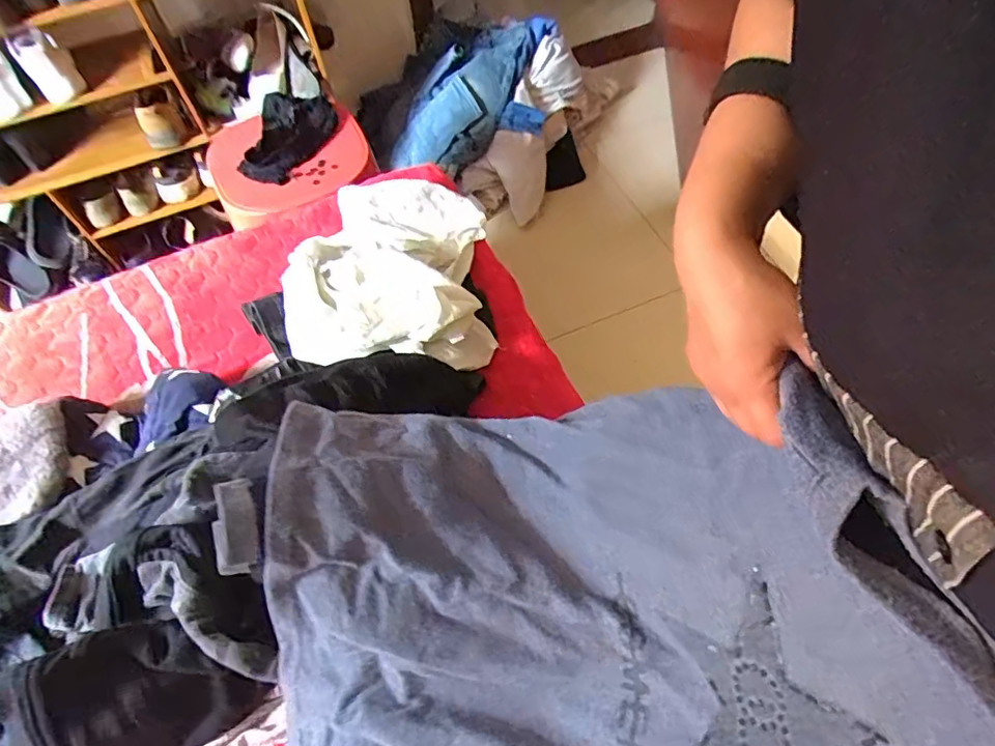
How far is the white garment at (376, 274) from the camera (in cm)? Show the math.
Edges: (288, 341), (497, 341)
True size ≈ 30.8 cm
Apparent size = 497 − 288 = 209 px
Focal length ≈ 580 px
Depth = focal length × true size ÷ apparent size = 580 × 30.8 ÷ 209 = 85.5 cm
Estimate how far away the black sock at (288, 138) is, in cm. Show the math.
Edges: (316, 96), (282, 185)
True size ≈ 17.8 cm
Apparent size = √((316 − 282)² + (185 − 96)²) = 95 px
Depth = focal length × true size ÷ apparent size = 580 × 17.8 ÷ 95 = 108.7 cm
